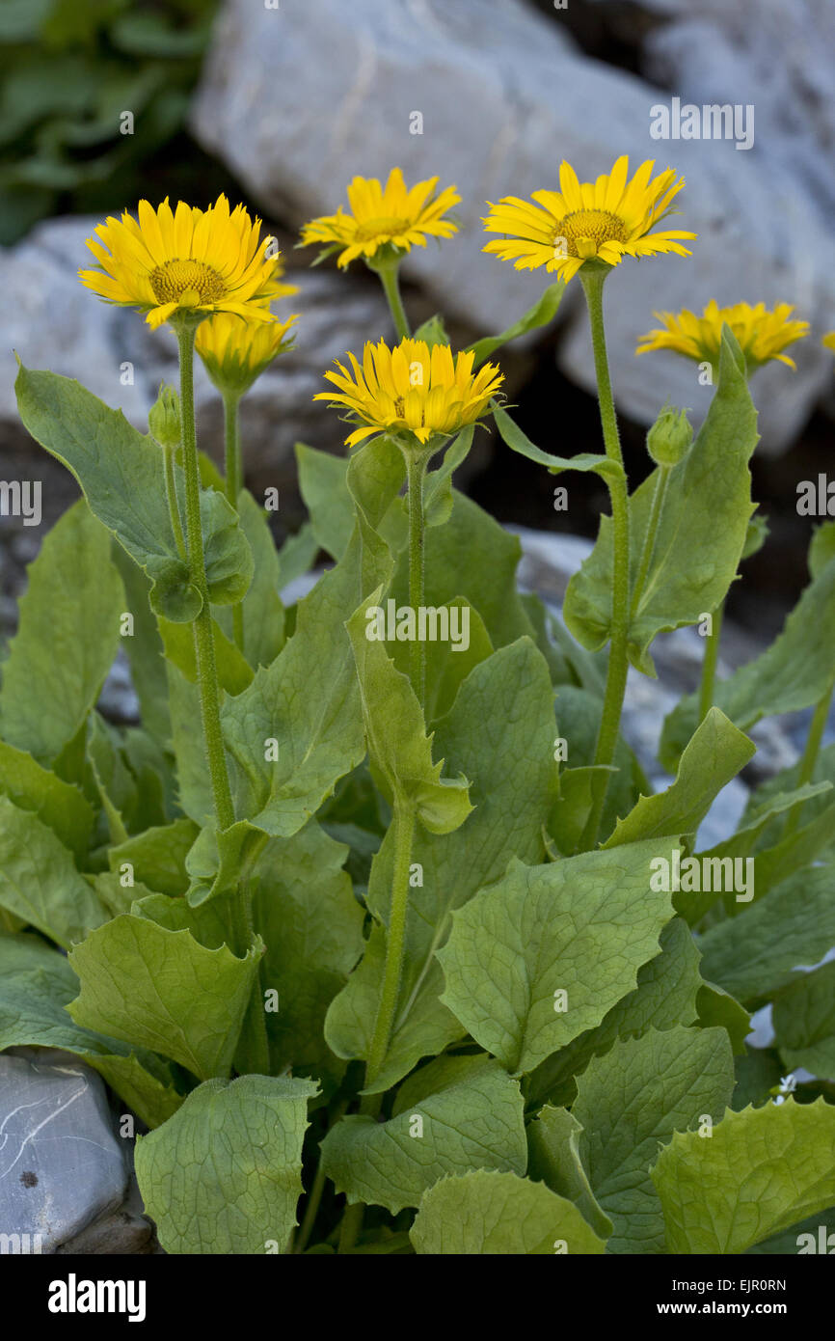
Query: Estimate the distance from the camera to the broad green leaf at x=463, y=856. (in millimeters)
Result: 509 mm
Query: Estimate the distance from the camera to the flower stalk at x=621, y=562. (in millimeters)
Result: 489 mm
Query: Estimate the distance from the camera to the surface at x=423, y=998. (in millimeters)
Result: 506 mm
